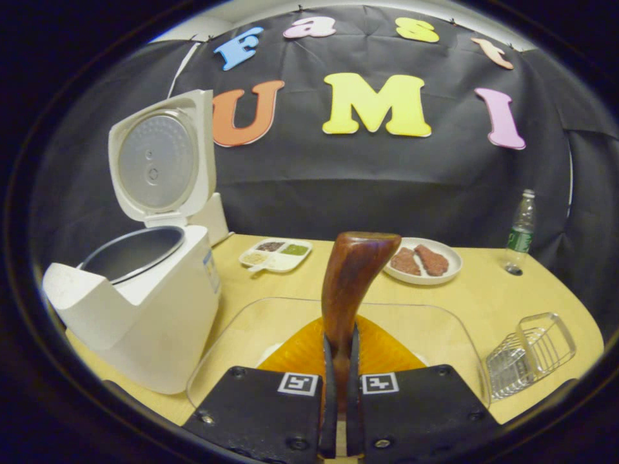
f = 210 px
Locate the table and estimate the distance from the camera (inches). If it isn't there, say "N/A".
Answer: (479,294), 11 inches
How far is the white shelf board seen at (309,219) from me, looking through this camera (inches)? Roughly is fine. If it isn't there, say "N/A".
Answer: N/A
